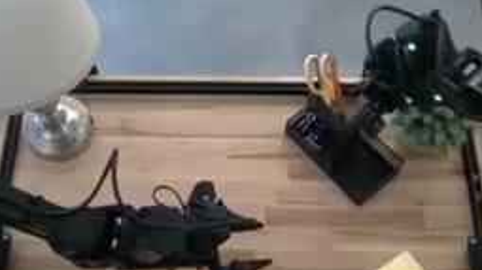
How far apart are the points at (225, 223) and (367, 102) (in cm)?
30.9
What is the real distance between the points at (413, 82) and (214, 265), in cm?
39.5
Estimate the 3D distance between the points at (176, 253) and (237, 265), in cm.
8.3
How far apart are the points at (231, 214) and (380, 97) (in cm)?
30.8
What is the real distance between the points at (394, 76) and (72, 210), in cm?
50.3
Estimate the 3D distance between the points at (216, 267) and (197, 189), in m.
0.116
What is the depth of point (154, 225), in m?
0.729
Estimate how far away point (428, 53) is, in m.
0.823
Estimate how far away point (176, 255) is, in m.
0.804
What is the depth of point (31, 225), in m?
0.730
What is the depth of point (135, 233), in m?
0.731
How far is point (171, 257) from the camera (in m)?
0.805
